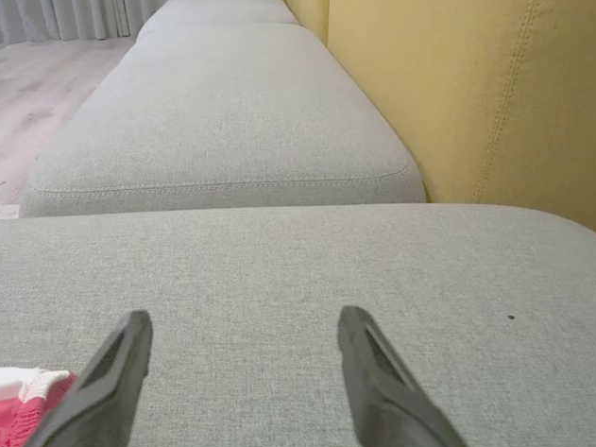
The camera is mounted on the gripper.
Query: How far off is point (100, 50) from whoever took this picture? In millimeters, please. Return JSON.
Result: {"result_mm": 3117}
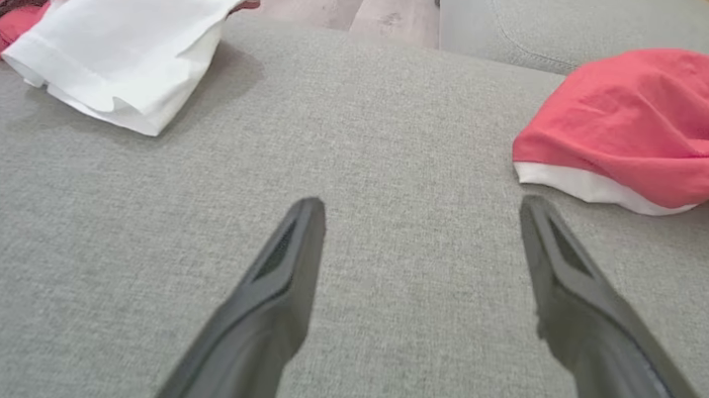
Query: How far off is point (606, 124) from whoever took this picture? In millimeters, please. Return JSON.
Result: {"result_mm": 251}
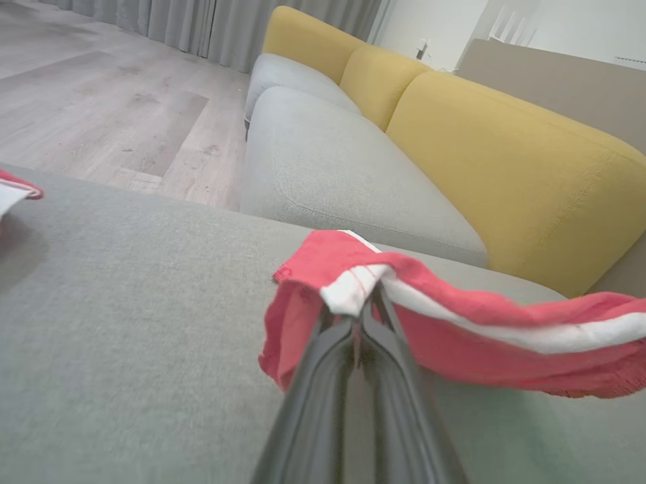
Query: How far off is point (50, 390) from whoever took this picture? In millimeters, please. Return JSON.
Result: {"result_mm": 195}
